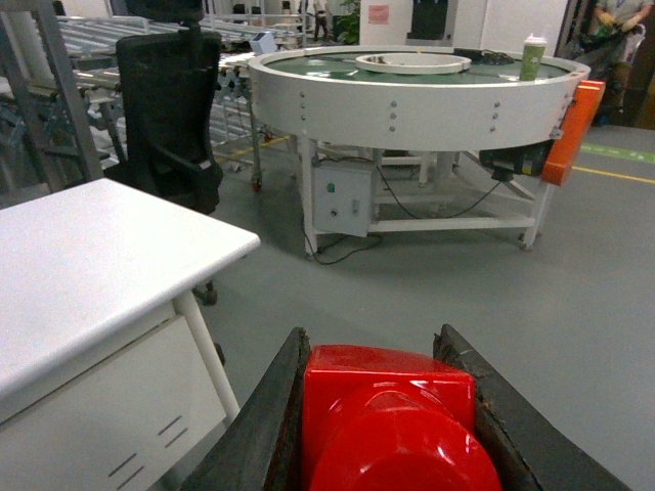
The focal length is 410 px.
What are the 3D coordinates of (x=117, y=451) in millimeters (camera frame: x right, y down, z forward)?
(-363, 331, 692)

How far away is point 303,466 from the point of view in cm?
6.3

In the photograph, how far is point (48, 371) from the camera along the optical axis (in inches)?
18.40

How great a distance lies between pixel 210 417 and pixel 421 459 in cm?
87.9

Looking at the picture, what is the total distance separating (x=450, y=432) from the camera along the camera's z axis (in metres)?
0.061

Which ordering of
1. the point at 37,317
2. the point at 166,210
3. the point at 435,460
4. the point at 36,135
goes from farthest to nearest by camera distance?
the point at 36,135
the point at 166,210
the point at 37,317
the point at 435,460

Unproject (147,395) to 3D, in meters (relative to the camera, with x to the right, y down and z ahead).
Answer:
(-0.326, 0.246, 0.723)

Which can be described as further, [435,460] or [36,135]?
[36,135]

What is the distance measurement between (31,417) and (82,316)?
19.8cm

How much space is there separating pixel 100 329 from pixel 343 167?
4.597ft

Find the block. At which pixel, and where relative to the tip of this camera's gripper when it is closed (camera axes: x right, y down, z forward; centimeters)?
[394, 423], offset (0.0, 0.3, -3.9)

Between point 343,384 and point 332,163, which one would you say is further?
point 332,163

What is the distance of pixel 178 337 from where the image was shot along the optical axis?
759 mm

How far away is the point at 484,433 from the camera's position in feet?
0.225

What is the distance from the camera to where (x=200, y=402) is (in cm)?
81.5

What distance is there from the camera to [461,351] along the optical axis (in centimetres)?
8.7

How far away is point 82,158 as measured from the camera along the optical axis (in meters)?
1.191

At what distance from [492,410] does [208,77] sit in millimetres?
1709
